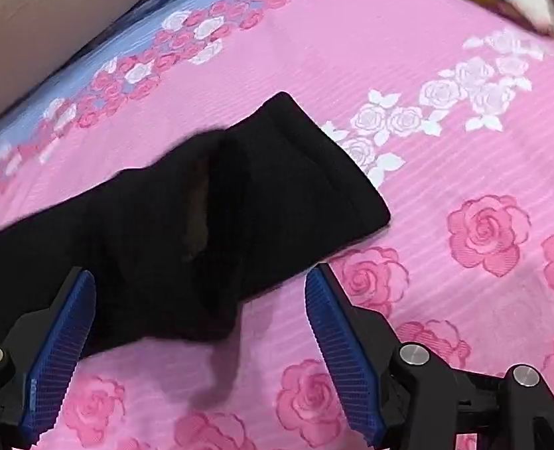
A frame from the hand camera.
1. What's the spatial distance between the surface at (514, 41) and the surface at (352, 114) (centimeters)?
13.4
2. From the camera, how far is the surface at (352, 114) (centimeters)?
25.1
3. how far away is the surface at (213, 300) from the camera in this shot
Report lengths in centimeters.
18.0
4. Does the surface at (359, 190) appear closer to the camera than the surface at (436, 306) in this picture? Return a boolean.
false
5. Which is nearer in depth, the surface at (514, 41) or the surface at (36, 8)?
surface at (514, 41)
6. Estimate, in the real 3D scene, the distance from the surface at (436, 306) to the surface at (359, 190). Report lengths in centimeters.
6.7
